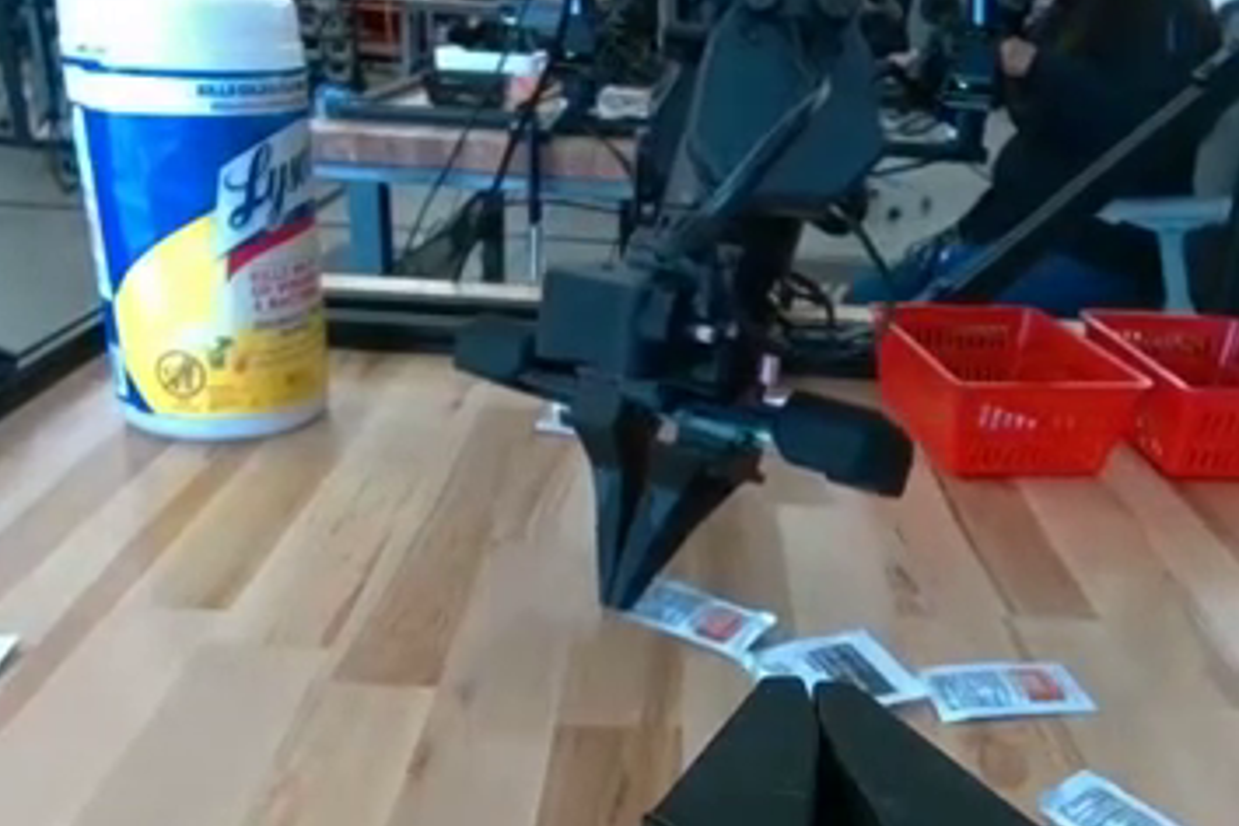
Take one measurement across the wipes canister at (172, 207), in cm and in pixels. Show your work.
Actual span ≈ 10.5 cm
Edges: (88, 216), (314, 193)
Span in pixels = √((314 - 88)² + (216 - 193)²) = 227 px
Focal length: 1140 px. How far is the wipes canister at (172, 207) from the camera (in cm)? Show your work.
Distance from the camera = focal length × actual span / span in pixels = 1140 × 10.5 / 227 = 52.7 cm
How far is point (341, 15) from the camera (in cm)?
410.7
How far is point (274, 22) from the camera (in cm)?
52.8
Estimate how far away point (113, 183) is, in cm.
52.8
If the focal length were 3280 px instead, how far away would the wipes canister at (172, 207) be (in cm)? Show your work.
Distance from the camera = focal length × actual span / span in pixels = 3280 × 10.5 / 227 = 151.7 cm
